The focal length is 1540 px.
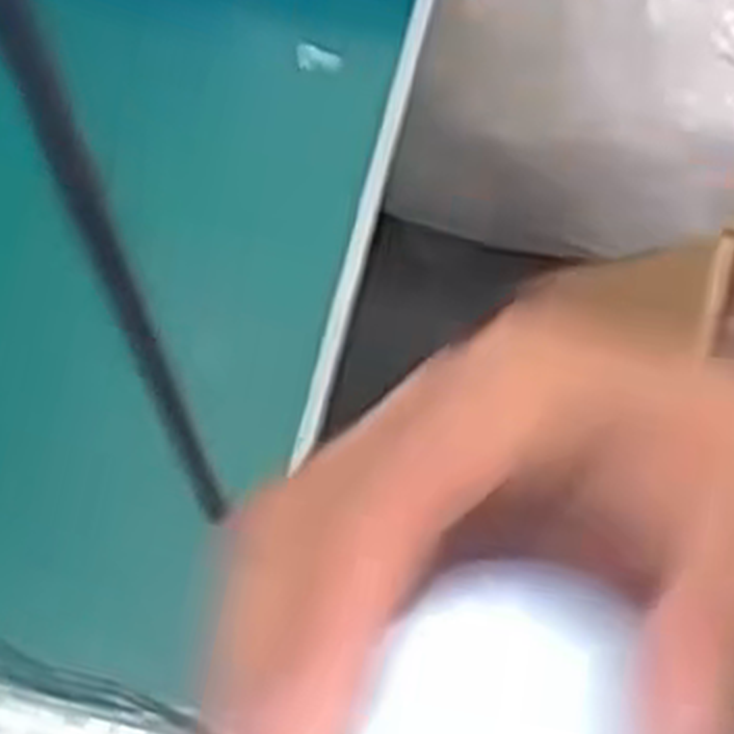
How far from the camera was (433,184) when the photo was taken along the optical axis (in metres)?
1.127

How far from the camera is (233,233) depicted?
632 mm

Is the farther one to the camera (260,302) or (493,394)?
(260,302)

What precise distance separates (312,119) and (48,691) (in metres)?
0.276

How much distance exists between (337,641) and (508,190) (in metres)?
0.879

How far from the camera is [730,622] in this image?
0.257m

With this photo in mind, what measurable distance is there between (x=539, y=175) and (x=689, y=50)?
0.524 ft

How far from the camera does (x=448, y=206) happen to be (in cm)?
115.6

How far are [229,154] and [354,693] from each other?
0.396 meters

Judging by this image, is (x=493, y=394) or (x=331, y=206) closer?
(x=493, y=394)

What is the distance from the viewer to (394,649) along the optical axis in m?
0.253

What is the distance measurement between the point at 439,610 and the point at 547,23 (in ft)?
2.726

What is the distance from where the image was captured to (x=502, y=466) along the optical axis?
269 mm

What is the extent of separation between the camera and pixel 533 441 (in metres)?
0.274

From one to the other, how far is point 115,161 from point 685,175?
542 mm

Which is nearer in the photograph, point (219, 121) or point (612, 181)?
point (219, 121)

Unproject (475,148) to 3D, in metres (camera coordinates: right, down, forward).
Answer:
(0.076, -0.153, 1.069)

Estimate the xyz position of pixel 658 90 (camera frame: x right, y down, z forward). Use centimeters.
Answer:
(18.7, -17.7, 97.9)

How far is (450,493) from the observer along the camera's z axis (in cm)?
26.5

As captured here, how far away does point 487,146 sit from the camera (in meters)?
1.058

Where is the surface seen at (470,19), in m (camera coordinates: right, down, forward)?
(0.071, -0.237, 1.036)

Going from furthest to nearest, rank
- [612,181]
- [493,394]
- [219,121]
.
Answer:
[612,181] > [219,121] > [493,394]

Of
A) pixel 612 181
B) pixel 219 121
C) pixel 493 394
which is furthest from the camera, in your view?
pixel 612 181
